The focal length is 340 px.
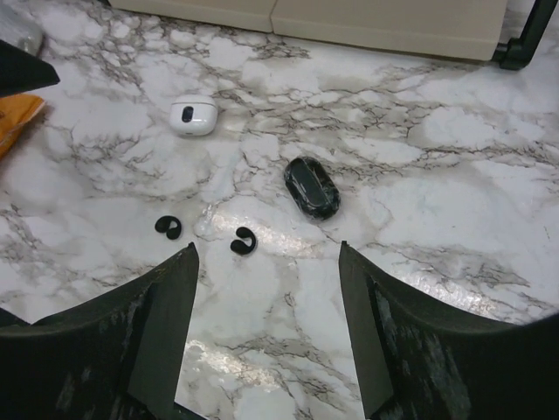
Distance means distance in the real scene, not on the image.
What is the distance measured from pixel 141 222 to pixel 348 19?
0.305 metres

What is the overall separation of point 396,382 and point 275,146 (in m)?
0.305

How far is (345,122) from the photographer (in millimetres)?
355

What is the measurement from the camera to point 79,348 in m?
0.063

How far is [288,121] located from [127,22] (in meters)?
0.273

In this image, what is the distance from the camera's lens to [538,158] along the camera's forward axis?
31.1cm

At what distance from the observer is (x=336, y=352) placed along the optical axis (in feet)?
0.976

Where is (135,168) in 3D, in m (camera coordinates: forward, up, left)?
(0.384, 0.049, 0.164)

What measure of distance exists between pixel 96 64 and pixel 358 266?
0.464 m

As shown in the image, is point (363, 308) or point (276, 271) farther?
point (276, 271)

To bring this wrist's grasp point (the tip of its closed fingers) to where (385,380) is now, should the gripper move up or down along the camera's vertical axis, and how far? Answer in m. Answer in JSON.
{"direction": "down", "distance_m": 0.023}

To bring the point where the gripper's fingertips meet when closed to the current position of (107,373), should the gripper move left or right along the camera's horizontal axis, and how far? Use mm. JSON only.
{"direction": "left", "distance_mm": 32}

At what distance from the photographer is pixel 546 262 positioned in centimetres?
28.8

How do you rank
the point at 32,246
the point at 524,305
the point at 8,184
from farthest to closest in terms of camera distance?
the point at 8,184, the point at 32,246, the point at 524,305

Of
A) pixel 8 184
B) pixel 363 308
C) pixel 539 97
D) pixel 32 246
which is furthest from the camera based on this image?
pixel 8 184

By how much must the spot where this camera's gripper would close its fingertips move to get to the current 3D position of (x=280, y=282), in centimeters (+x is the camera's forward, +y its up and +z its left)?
(17.3, -4.6, -0.5)

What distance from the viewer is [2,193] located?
408 mm

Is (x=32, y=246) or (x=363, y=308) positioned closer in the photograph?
(x=363, y=308)

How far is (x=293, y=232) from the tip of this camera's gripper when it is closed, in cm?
18.5

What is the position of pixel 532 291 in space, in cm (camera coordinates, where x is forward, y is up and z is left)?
(28.3, -6.7, -21.0)

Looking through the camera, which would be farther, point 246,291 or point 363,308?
point 246,291

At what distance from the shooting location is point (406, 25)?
0.337m

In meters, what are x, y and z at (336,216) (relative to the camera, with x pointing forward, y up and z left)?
(0.330, -0.004, -0.053)

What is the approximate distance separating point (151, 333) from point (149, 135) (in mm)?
339

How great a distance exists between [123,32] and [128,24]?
0.51 inches

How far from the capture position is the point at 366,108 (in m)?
0.354

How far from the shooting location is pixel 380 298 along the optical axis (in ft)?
0.297
